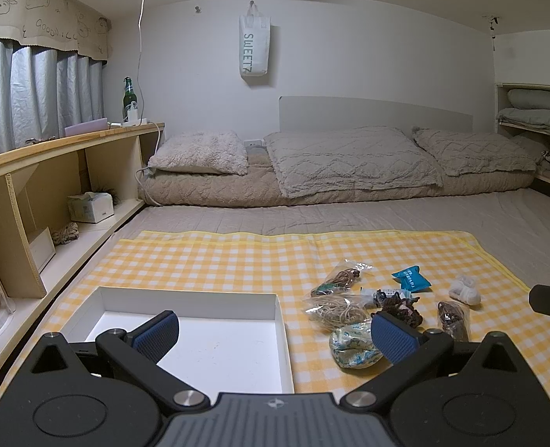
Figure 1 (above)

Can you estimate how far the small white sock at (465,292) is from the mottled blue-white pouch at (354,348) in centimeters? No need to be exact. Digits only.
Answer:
28
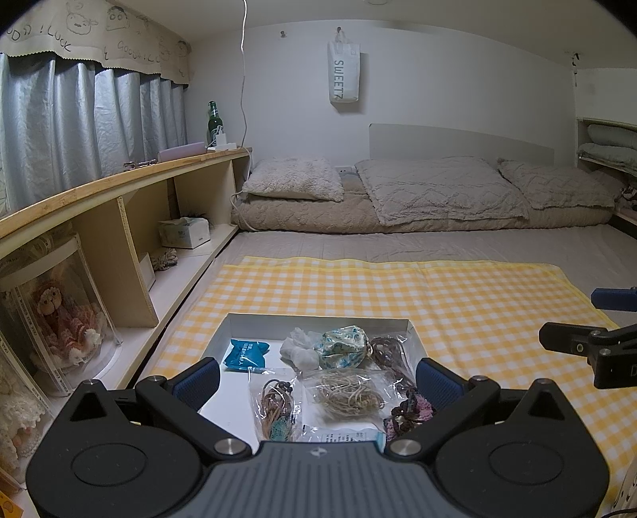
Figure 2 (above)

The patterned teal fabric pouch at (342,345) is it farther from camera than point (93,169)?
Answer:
no
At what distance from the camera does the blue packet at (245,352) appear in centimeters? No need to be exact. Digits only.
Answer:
45
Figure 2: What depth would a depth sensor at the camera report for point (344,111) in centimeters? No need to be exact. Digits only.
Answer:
120
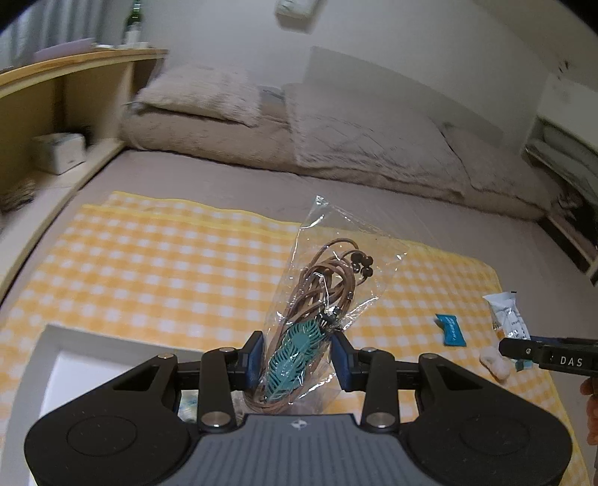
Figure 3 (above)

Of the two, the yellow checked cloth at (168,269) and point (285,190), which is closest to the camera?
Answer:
yellow checked cloth at (168,269)
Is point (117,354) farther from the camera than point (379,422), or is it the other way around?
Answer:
point (117,354)
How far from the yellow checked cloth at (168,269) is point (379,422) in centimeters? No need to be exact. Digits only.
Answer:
41
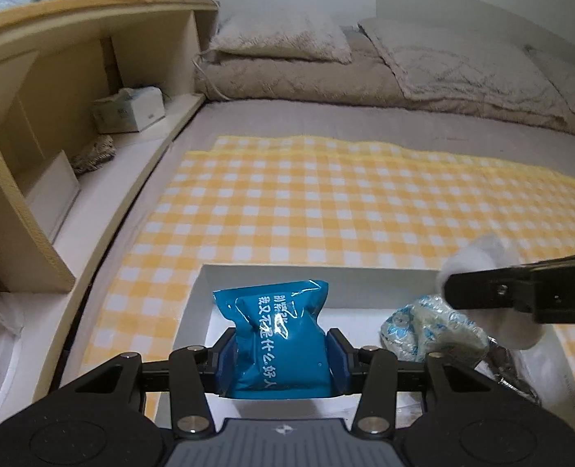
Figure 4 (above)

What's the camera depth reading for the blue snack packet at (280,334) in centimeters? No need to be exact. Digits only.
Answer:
13
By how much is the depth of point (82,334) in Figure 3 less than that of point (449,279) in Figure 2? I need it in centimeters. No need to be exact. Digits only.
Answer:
49
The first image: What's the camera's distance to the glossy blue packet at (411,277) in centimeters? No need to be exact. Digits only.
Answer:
53
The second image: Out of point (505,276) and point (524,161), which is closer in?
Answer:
point (505,276)
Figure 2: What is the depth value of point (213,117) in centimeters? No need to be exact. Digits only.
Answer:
114
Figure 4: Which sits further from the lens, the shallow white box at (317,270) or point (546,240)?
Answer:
point (546,240)
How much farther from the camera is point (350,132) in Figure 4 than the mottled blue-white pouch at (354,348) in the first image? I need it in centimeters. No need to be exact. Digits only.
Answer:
24
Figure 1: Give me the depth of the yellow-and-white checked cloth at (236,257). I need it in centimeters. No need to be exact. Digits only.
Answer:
68
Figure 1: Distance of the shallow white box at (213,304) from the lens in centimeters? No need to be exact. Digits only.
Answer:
45
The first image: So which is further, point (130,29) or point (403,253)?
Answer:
point (130,29)
